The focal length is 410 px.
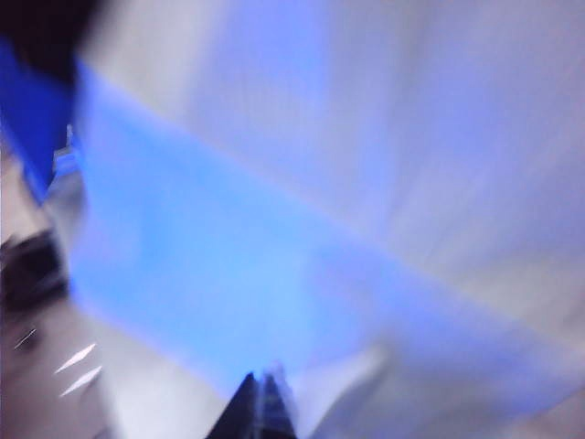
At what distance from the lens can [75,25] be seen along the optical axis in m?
0.198

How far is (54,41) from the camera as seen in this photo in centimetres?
20.2

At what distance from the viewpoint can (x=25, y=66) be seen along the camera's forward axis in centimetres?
21.0

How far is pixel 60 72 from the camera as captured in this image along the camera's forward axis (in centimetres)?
21.0
